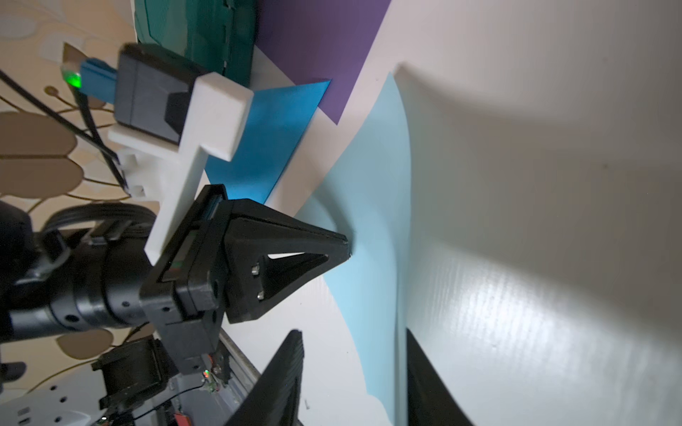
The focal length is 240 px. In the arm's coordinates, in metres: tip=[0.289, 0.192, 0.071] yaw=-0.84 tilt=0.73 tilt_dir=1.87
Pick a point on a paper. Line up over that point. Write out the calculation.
Paper: at (372, 185)
Going straight down, the gripper lands at: (410, 285)
Error right in the image ≈ -0.029 m
Error up in the image ≈ 0.054 m
Image right, in the arm's axes = (cos(yaw), sin(yaw)) = (cos(-0.84), sin(-0.84)) = (0.667, -0.745)
Image up, in the arm's axes = (-sin(yaw), cos(yaw)) = (0.745, 0.667)
Move = error right × image right + error up × image up = -0.029 × (0.667, -0.745) + 0.054 × (0.745, 0.667) = (0.021, 0.058) m
Goal = tip + move = (0.289, 0.192) + (0.021, 0.058) = (0.310, 0.250) m
Length of the move = √(0.021² + 0.058²) = 0.062 m
Lined up already (within 0.02 m)? 0.062 ≥ 0.02, so no
